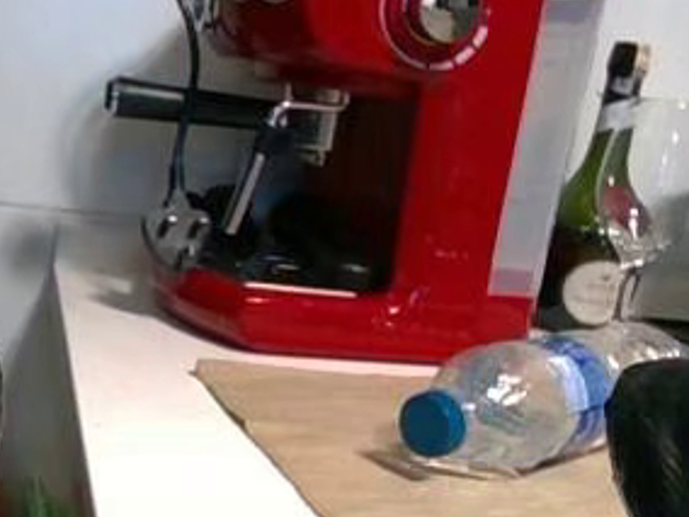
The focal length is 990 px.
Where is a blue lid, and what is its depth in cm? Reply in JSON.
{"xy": [435, 428], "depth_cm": 42.9}
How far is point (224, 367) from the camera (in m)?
0.562
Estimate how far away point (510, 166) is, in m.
0.634
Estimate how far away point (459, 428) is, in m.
0.427
